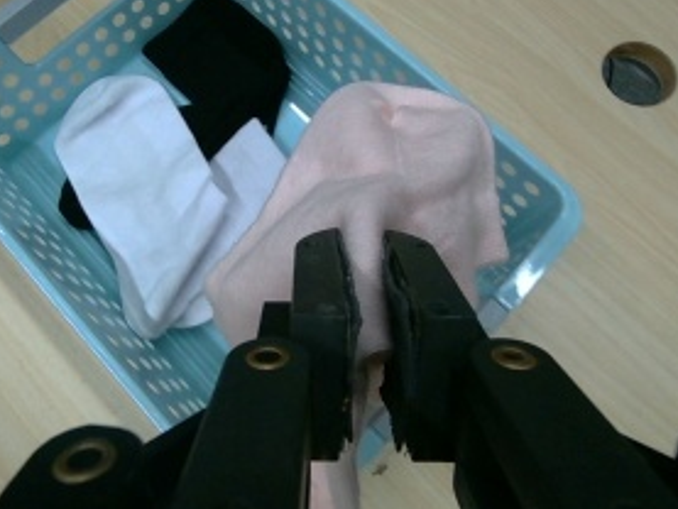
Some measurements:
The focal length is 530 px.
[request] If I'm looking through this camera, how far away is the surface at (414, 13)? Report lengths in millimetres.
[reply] About 369 mm from the camera.
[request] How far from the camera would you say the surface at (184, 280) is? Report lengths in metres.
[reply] Roughly 0.294 m.
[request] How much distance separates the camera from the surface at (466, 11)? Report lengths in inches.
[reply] Approximately 14.6 in.
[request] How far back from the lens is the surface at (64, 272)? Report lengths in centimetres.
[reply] Approximately 26.7 cm.
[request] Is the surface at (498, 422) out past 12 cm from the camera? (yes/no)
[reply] no
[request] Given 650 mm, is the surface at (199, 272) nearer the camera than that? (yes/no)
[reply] yes
